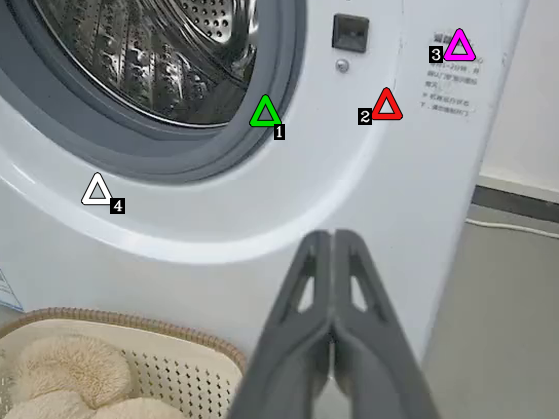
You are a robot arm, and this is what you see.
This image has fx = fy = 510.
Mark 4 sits 51.5 cm from the camera.
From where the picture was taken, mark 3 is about 27.3 cm away.
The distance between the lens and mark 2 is 32.0 cm.
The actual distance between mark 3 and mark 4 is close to 37.6 cm.
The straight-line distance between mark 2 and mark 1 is 9.6 cm.
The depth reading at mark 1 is 37.4 cm.
